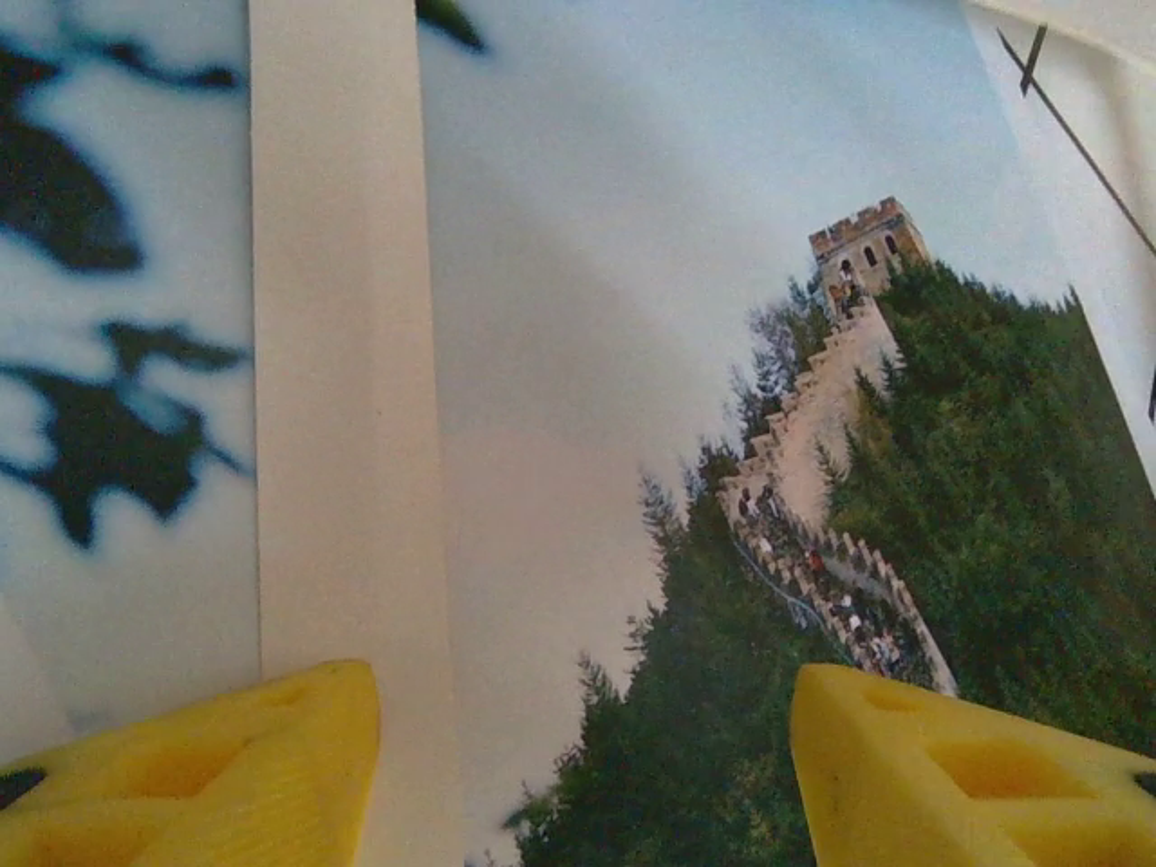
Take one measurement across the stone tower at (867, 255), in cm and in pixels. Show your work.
Actual size ≈ 1.9 cm
Endpoints: (849, 218), (884, 289)
Size in the image = √((884 - 849)² + (289 - 218)²) = 79 px
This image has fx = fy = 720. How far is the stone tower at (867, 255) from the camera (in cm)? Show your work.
Depth = focal length × actual size / size in the image = 720 × 1.9 / 79 = 17.3 cm
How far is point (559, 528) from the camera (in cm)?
11.8
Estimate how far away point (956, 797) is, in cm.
6.1
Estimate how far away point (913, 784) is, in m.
0.063
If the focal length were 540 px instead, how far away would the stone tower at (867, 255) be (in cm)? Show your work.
Depth = focal length × actual size / size in the image = 540 × 1.9 / 79 = 13.0 cm
